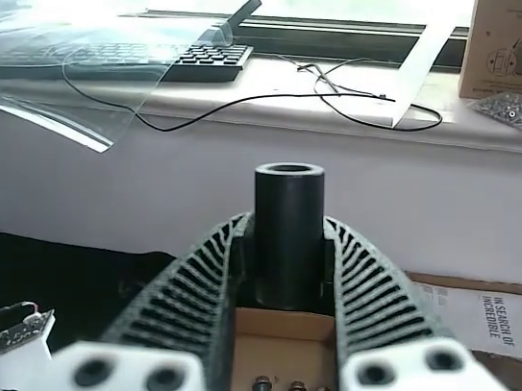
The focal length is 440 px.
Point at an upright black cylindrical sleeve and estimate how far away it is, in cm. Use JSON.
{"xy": [290, 204], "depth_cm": 12.1}
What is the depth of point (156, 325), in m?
0.088
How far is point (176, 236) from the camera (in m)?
0.616
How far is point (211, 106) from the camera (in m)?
0.514
